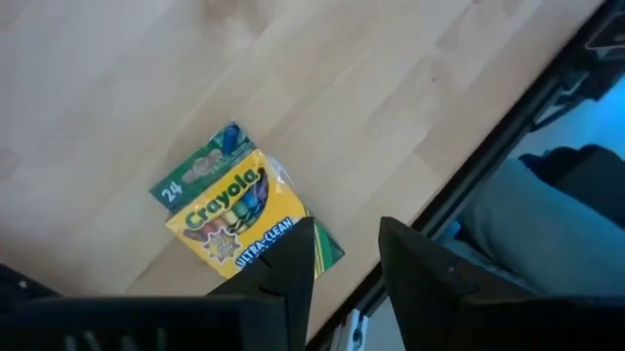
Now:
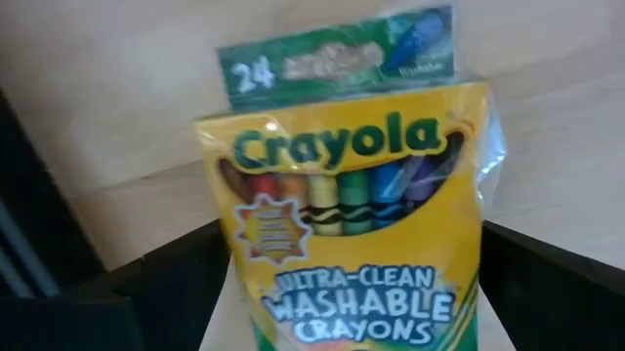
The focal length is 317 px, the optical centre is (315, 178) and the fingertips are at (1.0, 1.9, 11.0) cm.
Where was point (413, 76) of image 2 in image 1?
[237, 153]
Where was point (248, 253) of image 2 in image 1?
[218, 261]
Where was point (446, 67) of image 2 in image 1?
[247, 142]
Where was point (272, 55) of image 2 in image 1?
[175, 178]
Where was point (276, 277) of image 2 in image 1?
[236, 262]
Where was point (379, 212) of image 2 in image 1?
[255, 211]
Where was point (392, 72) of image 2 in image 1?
[229, 156]
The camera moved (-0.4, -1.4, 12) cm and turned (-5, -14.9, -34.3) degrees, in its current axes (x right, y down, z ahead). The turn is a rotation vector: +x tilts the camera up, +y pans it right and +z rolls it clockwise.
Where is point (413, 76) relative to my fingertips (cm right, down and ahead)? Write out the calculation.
Same point in image 1: (237, 153)
Lens distortion: small
Corrected for the turn = (237, 153) rotated by (5, 14.9, 34.3) degrees = (351, 112)
Disparity in x = 351 - 413 = -62 px
Pixels from centre = 351 - 315 = 36 px
Depth = (focal length * move right - pixels from centre * move ahead) / disparity = (317 * (-0.4) - 36 * 12) / (-62) = (-126.8 - 432) / (-62) = -558.8 / (-62) = 9.0 cm
Right of the camera = (x - centre x) * depth / focal length = (413 - 315) * 9.0 / 317 = 2.8 cm
Down from the camera = (y - centre y) * depth / focal length = (76 - 178) * 9.0 / 317 = -2.9 cm
Offset = (right, down, depth) - fingertips = (2.8, -2.9, 9.0) - (1.0, 1.9, 11.0) = (1.8, -4.8, -2.0) cm
If I closed now, would that point be between the fingertips? no
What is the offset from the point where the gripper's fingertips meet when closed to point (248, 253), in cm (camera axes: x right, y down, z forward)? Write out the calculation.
Same point in image 1: (218, 261)
Lens distortion: small
Corrected for the turn = (218, 261) rotated by (5, 14.9, 34.3) degrees = (280, 189)
Disparity in y = 189 - 253 = -64 px
Pixels from centre = 189 - 178 = 11 px
Depth = (focal length * move down - pixels from centre * move ahead) / disparity = (317 * (-1.4) - 11 * 12) / (-64) = (-443.8 - 132) / (-64) = -575.8 / (-64) = 9.0 cm
Right of the camera = (x - centre x) * depth / focal length = (248 - 315) * 9.0 / 317 = -1.9 cm
Down from the camera = (y - centre y) * depth / focal length = (253 - 178) * 9.0 / 317 = 2.1 cm
Offset = (right, down, depth) - fingertips = (-1.9, 2.1, 9.0) - (1.0, 1.9, 11.0) = (-2.9, 0.2, -2.0) cm
If I closed now, would that point be between the fingertips? maybe
